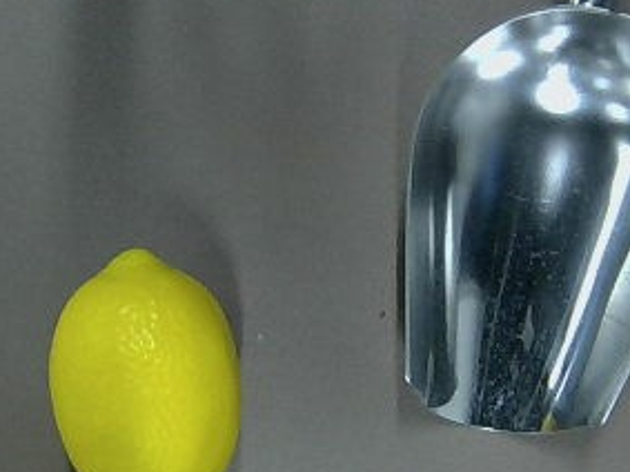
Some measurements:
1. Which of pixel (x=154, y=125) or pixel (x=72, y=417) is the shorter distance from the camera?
pixel (x=72, y=417)
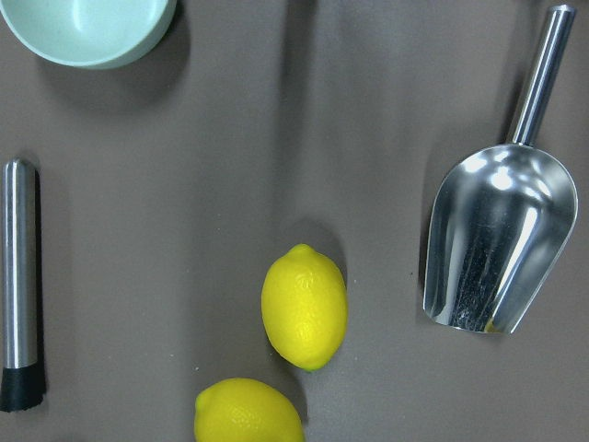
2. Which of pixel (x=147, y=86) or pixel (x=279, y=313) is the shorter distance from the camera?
pixel (x=279, y=313)
